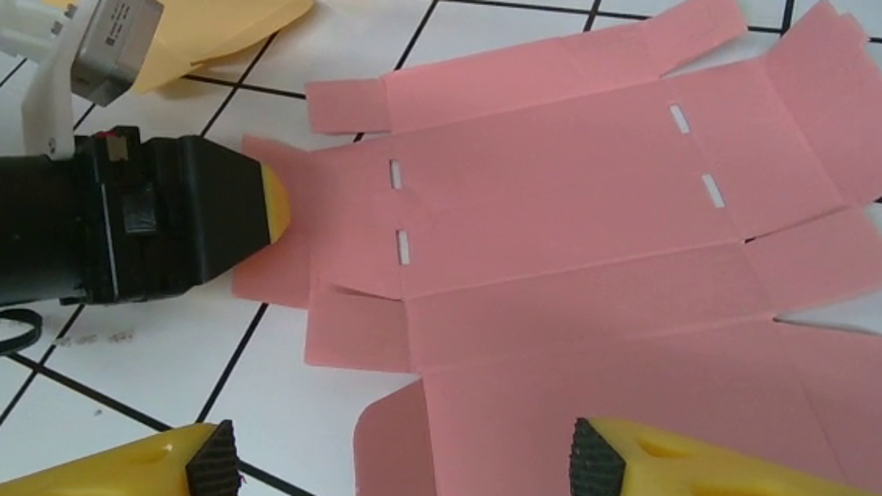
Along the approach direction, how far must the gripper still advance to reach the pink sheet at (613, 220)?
7.4 inches
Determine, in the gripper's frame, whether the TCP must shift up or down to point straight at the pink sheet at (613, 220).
down
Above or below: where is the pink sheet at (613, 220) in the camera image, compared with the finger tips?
above
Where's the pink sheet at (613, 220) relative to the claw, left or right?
right
